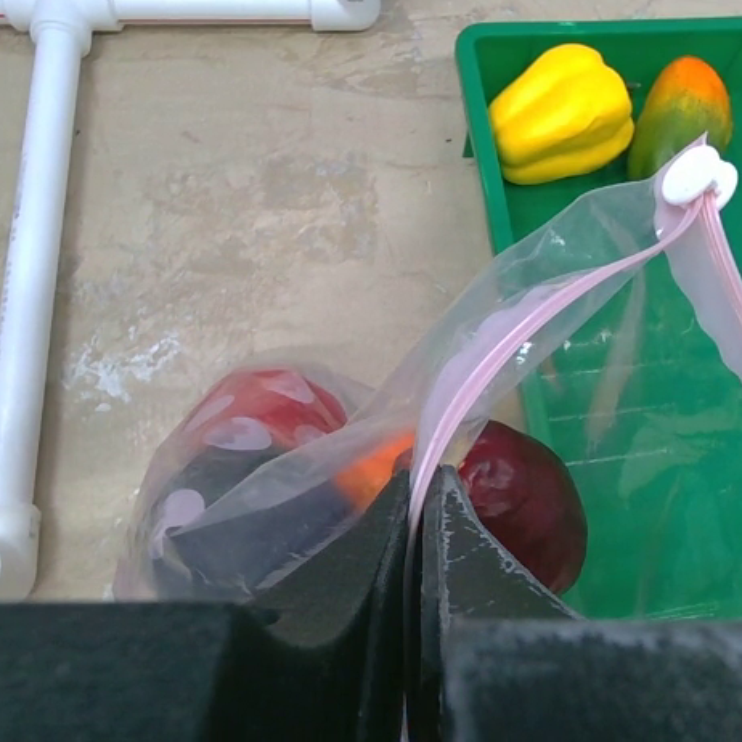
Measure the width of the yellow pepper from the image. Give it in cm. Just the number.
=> 8.2
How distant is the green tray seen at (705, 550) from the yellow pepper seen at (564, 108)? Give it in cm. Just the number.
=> 26.7
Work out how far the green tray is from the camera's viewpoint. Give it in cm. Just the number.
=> 38.5
